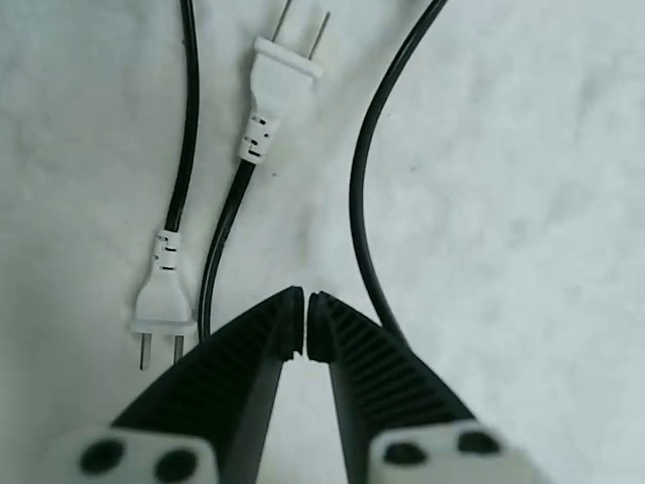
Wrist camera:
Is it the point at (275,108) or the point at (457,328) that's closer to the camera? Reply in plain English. From the camera's viewpoint, the closer of the point at (275,108) and the point at (457,328) is the point at (275,108).
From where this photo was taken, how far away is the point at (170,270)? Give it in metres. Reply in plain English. Looking through the camera, the point at (170,270) is about 0.170 m away.
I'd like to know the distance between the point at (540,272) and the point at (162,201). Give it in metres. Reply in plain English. Going straight from the point at (540,272) to the point at (162,201) covers 0.141 m.
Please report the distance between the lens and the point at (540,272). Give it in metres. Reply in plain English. Looking through the camera, the point at (540,272) is about 0.168 m away.
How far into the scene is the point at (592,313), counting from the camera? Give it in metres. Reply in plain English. The image puts the point at (592,313) at a depth of 0.172 m.
